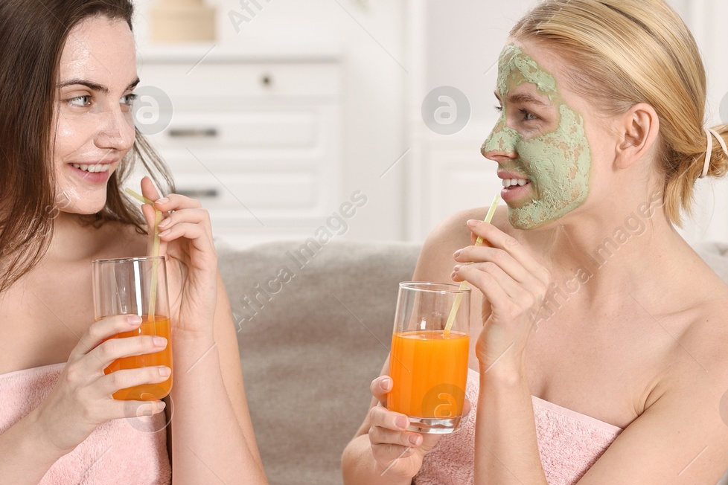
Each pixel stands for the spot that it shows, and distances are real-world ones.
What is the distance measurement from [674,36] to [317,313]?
76 centimetres

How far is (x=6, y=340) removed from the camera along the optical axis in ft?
4.72

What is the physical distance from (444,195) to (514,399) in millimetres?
3199

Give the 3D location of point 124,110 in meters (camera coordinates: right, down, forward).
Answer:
(-0.32, -0.18, 1.42)

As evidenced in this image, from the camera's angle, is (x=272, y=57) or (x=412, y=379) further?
(x=272, y=57)

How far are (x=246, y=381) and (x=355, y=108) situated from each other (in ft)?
10.3

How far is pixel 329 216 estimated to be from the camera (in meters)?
4.38

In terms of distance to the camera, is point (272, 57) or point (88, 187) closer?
point (88, 187)

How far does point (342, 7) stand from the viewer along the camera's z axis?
15.6ft

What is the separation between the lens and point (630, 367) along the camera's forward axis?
1.43m

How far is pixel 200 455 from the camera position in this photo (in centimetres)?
138

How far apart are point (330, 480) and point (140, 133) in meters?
0.68

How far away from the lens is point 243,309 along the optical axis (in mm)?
1857

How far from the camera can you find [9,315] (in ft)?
4.78

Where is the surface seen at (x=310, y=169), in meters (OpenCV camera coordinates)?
(-0.22, -0.29, 4.36)

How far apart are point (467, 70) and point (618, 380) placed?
3.52 meters

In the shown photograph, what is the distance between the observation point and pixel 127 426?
1428mm

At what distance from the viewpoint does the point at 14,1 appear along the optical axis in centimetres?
137

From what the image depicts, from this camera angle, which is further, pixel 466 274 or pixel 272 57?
pixel 272 57

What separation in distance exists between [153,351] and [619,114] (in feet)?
2.19

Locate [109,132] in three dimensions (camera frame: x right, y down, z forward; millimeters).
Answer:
(-330, -143, 1384)
